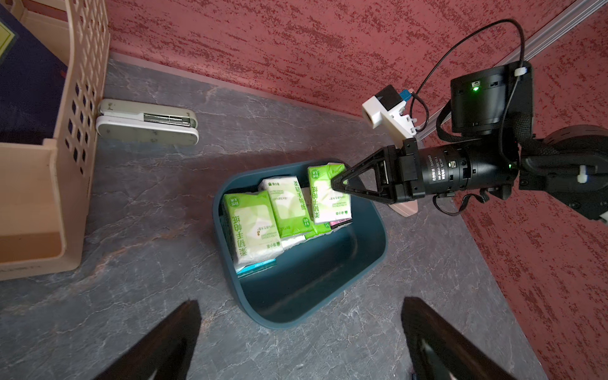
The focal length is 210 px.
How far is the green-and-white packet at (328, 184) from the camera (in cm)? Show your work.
Real size ≈ 7.7 cm
Edges: (326, 164), (333, 221)
Size in the image = √((333 − 326)² + (221 − 164)²) = 57 px
Distance = focal length × real size / size in the image = 210 × 7.7 / 57 = 28.4 cm
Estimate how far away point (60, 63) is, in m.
0.221
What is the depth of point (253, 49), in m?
0.390
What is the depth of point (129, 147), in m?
0.265
